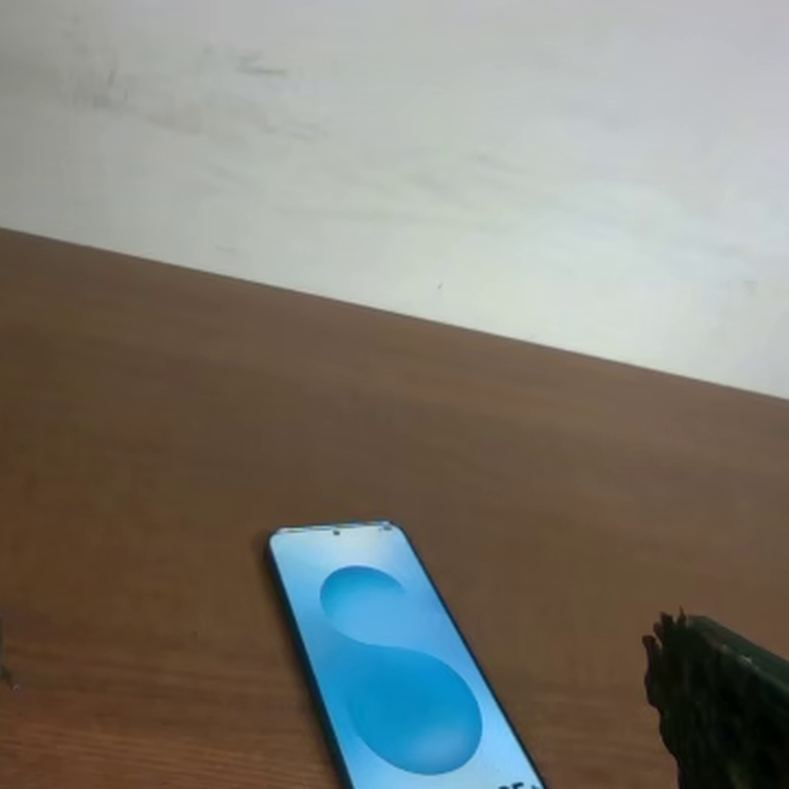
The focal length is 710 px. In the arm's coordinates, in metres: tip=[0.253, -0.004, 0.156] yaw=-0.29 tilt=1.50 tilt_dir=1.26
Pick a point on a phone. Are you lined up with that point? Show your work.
Phone: pixel (421, 735)
Going straight down, the gripper lands: below the image
Error right in the image ≈ 0.070 m
Error up in the image ≈ 0.105 m
Image right, in the arm's axes = (cos(yaw), sin(yaw)) = (cos(-0.29), sin(-0.29)) = (0.958, -0.286)
Image up, in the arm's axes = (-sin(yaw), cos(yaw)) = (0.286, 0.958)
Move = error right * image right + error up * image up = 0.070 * (0.958, -0.286) + 0.105 * (0.286, 0.958) = (0.097, 0.081) m
Target = tip + move = (0.253, -0.004) + (0.097, 0.081) = (0.350, 0.077) m
Distance to move = sqrt(0.097^2 + 0.081^2) = 0.126 m
Lined up (within 0.02 m)? 0.126 >= 0.02, so no
